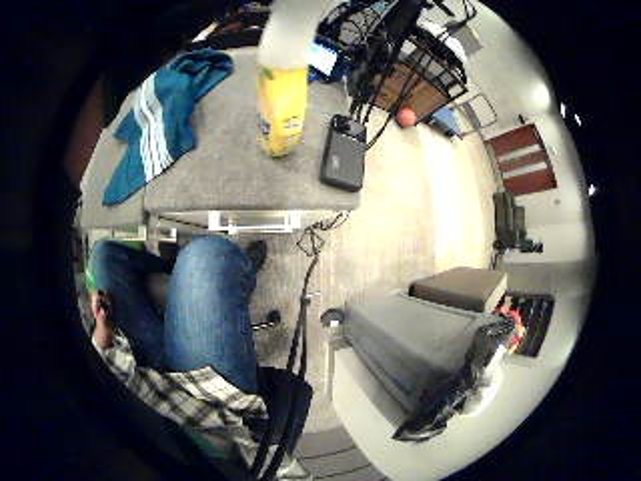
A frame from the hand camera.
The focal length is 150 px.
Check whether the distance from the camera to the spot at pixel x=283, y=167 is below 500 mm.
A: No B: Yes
B
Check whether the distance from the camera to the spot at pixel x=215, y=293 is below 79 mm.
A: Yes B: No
B
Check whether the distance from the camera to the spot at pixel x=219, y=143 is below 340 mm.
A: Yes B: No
A
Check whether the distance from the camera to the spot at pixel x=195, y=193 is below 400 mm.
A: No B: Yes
B
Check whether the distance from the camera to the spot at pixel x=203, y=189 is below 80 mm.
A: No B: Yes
A
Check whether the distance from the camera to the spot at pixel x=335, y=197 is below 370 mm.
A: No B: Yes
B
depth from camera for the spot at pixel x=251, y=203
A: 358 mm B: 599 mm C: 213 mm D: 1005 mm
C
